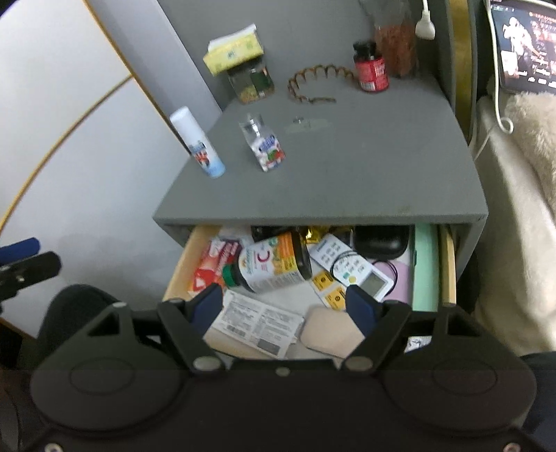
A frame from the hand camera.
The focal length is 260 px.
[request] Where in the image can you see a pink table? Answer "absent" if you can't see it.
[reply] absent
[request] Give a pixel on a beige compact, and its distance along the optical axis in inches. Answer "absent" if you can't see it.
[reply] (329, 333), 13.1 inches
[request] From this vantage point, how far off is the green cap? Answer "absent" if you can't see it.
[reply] 16.2 inches
